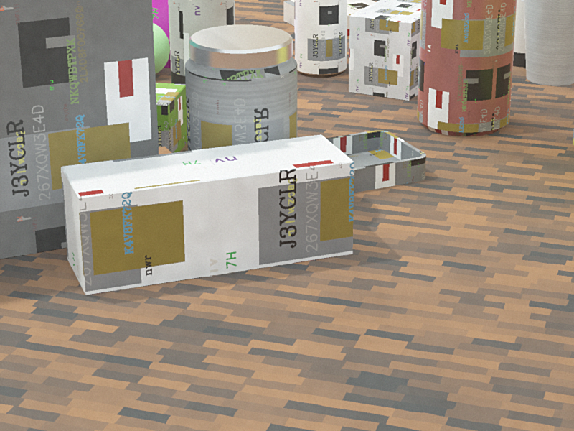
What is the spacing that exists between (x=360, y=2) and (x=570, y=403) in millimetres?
868

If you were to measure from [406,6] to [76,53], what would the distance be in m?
0.483

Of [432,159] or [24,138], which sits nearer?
[24,138]

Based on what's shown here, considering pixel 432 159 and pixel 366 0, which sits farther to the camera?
pixel 366 0

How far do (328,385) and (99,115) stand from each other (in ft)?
0.907

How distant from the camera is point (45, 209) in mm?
922

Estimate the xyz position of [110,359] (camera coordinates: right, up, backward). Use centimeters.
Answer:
(-10.5, -8.6, -78.7)

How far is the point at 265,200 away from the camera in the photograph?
0.887 m

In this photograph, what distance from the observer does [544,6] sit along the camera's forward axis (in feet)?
4.164

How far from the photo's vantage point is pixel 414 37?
1.241 metres

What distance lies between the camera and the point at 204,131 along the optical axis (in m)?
0.943

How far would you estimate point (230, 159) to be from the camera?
0.904 metres

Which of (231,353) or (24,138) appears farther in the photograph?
(24,138)

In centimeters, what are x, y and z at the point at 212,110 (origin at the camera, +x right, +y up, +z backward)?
(-5.3, 7.5, -93.3)

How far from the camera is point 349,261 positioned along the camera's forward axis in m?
0.916

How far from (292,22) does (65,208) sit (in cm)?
68.4

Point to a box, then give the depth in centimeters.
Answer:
(206,212), 87.6 centimeters

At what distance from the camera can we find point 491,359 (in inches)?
30.90
